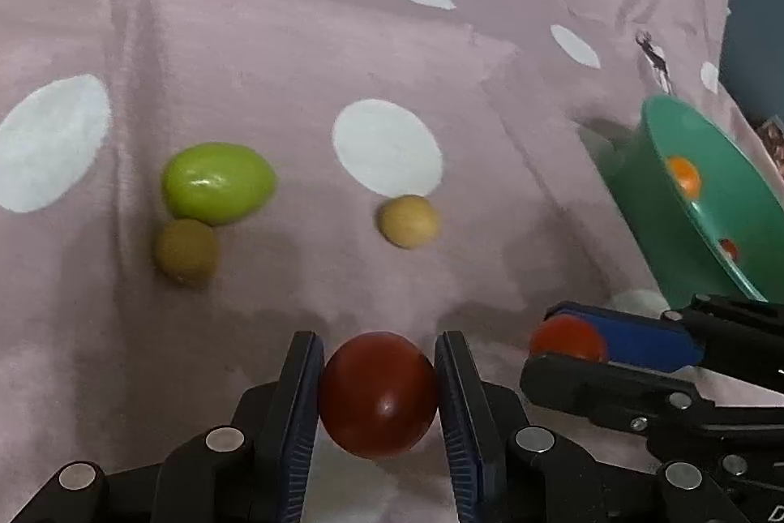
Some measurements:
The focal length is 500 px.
- the green fruit at (212,183) grip opening (centimeters): 3.3
- the small yellow fruit at (409,220) measured width (centimeters): 2.9
- farther of the green bowl and the green fruit at (212,183): green bowl
